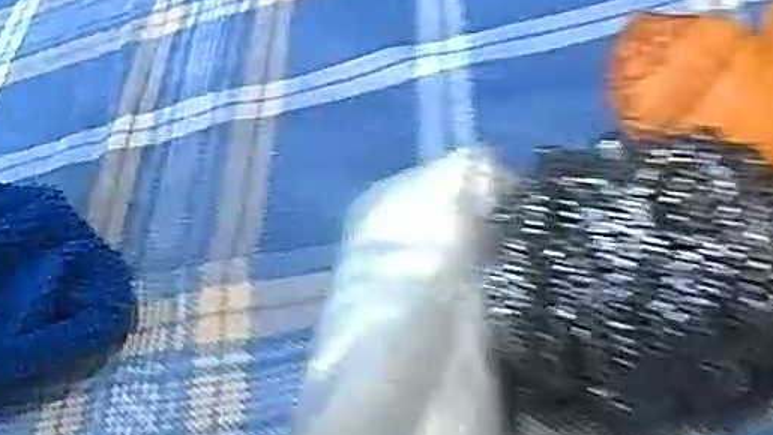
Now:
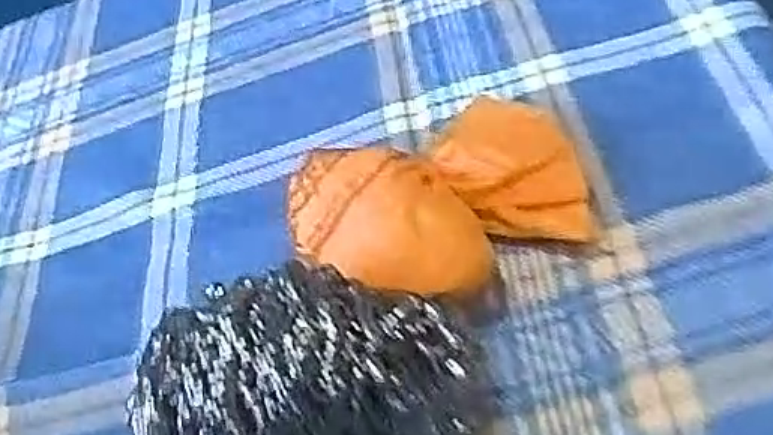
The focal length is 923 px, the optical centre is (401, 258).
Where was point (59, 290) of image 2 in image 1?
[303, 152]
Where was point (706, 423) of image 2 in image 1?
out of view
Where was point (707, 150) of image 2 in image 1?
out of view
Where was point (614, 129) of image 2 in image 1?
out of view
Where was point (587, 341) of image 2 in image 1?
out of view
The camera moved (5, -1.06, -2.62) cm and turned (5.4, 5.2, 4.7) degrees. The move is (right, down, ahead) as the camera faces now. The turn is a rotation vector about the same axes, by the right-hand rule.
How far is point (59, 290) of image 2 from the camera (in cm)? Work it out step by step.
Match in image 1: (303, 152)
Lens distortion: too large to triangulate
Depth ≈ 23.8 cm
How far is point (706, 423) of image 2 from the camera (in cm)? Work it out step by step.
Match in image 1: out of view, so can't triangulate
Depth ≈ 16.3 cm
